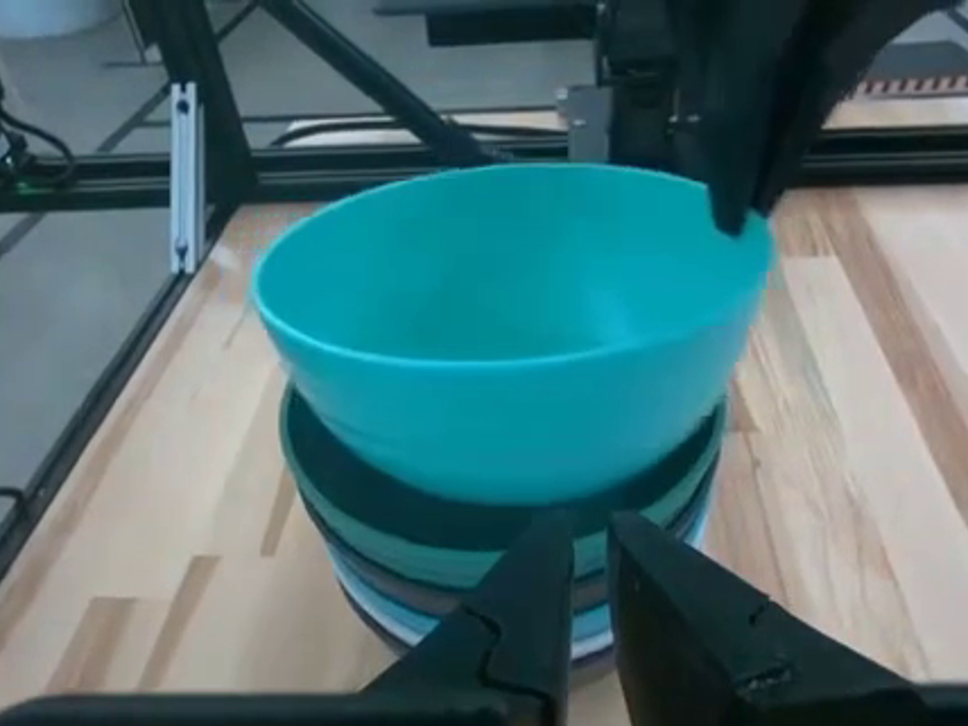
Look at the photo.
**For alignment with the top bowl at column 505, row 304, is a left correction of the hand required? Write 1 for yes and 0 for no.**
1

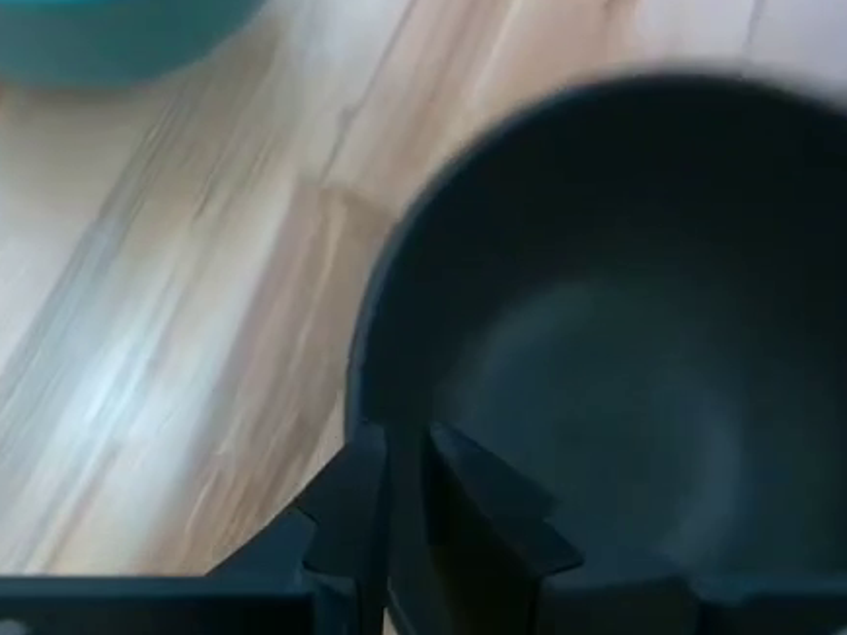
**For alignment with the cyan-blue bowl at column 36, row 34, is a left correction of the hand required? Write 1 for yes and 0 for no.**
1

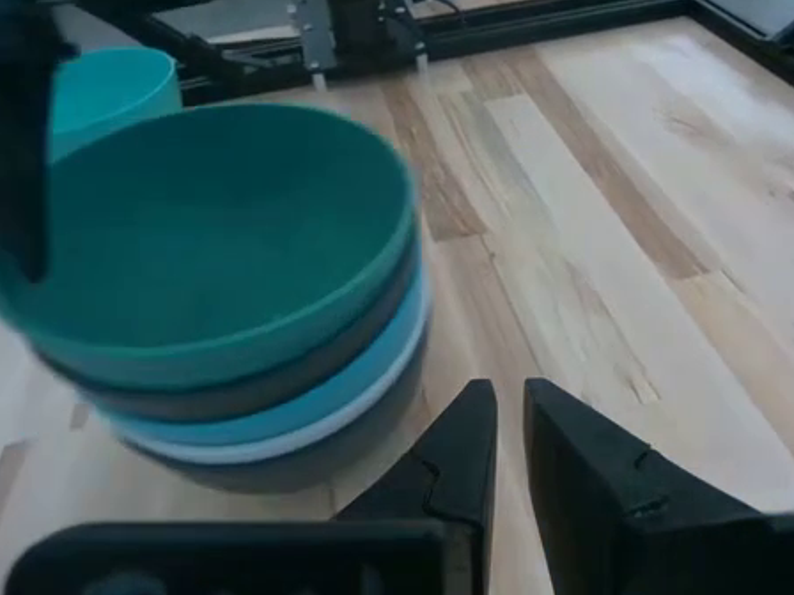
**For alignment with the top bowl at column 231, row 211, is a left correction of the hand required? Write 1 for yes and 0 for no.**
1

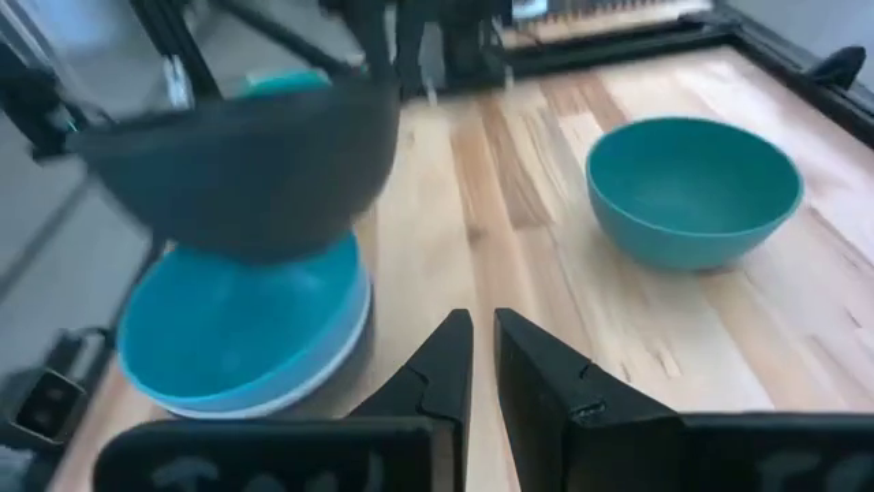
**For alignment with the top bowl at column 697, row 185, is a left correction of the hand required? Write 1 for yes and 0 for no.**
0

